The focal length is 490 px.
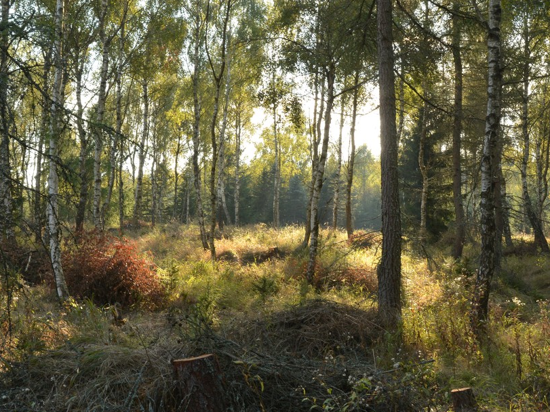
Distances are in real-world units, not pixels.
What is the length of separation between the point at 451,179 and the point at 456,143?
5896 millimetres

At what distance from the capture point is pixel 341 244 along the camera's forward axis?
1630 cm

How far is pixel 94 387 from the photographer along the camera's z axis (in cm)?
421

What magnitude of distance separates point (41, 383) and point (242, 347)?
6.21 ft

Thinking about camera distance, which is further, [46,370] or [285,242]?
[285,242]

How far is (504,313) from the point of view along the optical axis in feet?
27.4

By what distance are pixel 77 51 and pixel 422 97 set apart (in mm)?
7029

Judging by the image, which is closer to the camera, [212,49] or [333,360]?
[333,360]

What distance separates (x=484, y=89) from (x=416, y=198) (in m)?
8.02

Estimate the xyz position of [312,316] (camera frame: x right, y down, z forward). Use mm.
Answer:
(522, 1547, 6873)

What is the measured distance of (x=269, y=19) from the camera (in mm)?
20131

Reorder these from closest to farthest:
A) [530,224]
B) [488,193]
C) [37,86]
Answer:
[37,86] → [488,193] → [530,224]

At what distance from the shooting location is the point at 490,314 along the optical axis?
8.15 meters

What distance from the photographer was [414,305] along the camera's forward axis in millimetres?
8193

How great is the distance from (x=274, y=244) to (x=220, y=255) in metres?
2.33

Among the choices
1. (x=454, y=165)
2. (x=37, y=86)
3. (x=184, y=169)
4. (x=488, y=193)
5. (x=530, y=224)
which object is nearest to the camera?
(x=37, y=86)

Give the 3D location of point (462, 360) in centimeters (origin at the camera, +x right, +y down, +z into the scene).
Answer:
(232, 193, 610)

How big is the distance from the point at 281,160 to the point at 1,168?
29.5m

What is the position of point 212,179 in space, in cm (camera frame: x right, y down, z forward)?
(-182, -77, 1433)

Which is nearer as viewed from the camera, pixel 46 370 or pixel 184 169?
pixel 46 370

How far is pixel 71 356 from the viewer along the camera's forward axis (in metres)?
4.95

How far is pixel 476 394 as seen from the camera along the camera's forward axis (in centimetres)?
512

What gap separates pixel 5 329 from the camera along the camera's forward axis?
19.2 feet
